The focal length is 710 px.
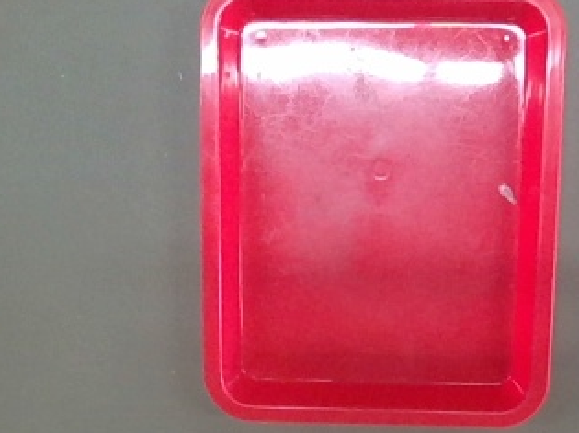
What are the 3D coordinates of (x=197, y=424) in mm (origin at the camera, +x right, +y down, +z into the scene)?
(-74, 171, 594)

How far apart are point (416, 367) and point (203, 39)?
30.0 centimetres

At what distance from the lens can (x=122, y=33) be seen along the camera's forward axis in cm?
56.9

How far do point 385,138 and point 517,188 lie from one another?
0.358 ft

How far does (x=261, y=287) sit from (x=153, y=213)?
4.08 inches

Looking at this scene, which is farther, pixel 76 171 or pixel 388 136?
pixel 76 171

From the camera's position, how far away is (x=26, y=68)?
1.913ft

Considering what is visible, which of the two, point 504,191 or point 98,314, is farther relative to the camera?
point 98,314

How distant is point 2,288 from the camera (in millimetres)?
606

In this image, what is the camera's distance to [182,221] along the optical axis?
0.578 m

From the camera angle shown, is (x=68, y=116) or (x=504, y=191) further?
(x=68, y=116)

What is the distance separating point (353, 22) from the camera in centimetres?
53.9

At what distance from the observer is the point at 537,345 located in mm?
522

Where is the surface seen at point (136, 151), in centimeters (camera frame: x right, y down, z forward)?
(-11.8, -5.1, 57.7)

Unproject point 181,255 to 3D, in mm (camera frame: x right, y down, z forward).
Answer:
(-85, 32, 581)

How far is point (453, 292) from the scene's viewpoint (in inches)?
21.65

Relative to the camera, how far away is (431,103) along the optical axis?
0.537 metres

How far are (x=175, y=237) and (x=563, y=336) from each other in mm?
318

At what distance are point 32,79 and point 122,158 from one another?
9.3 centimetres

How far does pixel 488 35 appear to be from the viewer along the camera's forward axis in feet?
1.722

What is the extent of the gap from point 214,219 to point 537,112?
255 mm
